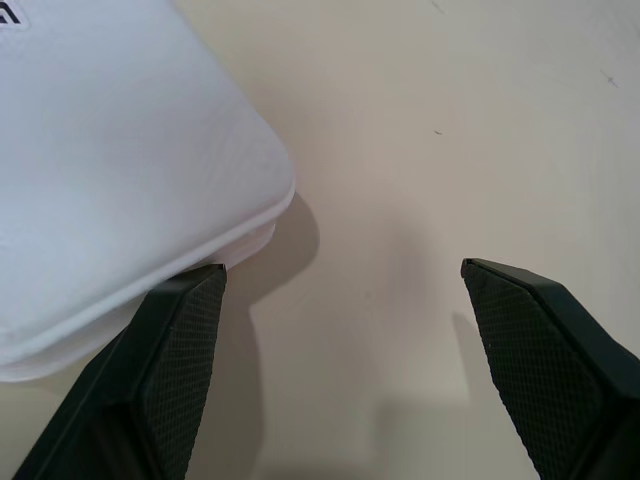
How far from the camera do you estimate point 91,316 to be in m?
0.07

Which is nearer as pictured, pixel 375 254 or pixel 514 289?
pixel 514 289

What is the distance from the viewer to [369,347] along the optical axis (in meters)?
0.12

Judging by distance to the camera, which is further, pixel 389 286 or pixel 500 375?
pixel 389 286

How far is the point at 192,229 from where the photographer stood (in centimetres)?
8.7

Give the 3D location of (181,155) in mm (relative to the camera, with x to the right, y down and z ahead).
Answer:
(-33, -21, 96)

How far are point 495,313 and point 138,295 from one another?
0.08m

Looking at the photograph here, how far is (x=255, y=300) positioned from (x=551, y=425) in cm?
7.8

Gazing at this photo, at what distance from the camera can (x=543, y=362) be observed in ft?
0.23

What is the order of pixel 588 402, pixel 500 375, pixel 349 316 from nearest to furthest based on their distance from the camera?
pixel 588 402
pixel 500 375
pixel 349 316

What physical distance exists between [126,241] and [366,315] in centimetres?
7.4

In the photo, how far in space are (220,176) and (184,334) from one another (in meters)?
0.04

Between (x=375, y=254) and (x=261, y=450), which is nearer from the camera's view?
(x=261, y=450)

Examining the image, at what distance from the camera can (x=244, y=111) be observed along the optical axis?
0.356ft

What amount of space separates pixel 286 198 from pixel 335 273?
1.46 inches

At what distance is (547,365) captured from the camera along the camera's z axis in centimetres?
6.8

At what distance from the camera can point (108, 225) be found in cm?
8.3

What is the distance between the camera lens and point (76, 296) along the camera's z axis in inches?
2.84

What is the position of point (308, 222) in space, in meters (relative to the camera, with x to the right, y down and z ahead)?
(-0.002, -0.006, 0.135)

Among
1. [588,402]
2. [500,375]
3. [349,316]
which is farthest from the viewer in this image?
[349,316]

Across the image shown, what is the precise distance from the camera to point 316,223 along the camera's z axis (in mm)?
135

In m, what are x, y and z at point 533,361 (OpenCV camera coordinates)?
(0.040, 0.022, 0.072)

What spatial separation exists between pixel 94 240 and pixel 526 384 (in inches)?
3.53
